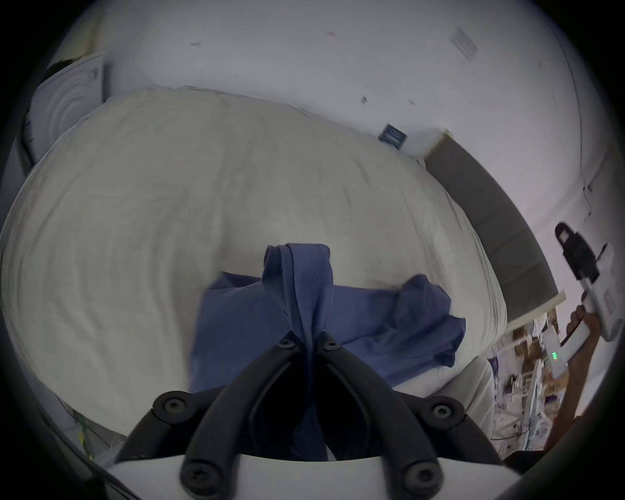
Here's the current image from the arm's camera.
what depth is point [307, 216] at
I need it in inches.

Estimated at 12.5 inches.

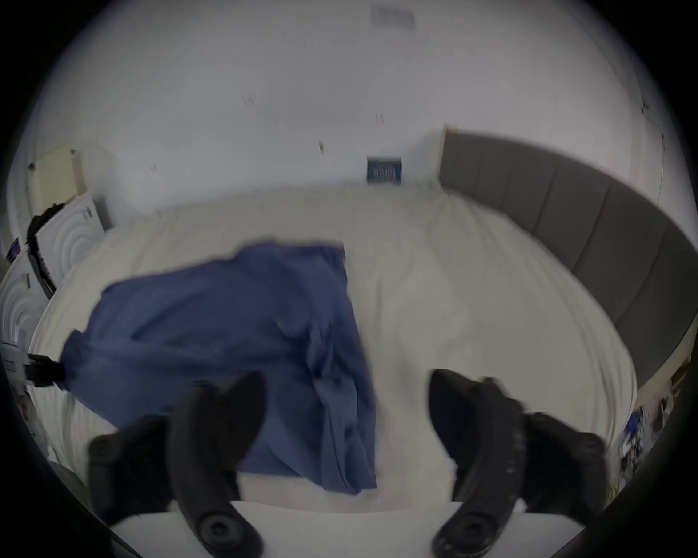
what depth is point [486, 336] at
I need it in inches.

Estimated at 9.4 inches.

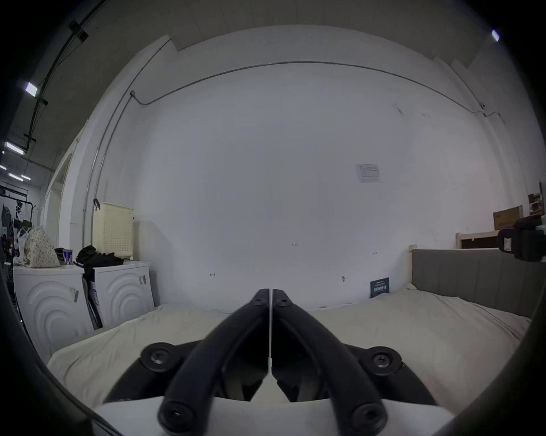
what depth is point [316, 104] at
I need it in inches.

Estimated at 50.7 inches.

